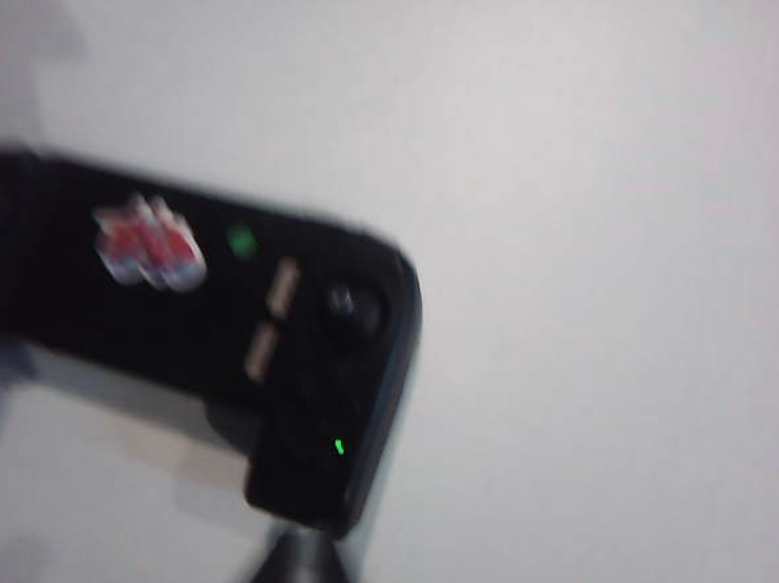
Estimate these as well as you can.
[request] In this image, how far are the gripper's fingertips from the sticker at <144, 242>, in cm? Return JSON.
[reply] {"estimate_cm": 16.6}
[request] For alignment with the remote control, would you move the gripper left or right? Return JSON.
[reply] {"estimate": "left"}
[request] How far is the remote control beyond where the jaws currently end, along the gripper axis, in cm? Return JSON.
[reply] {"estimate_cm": 11.8}
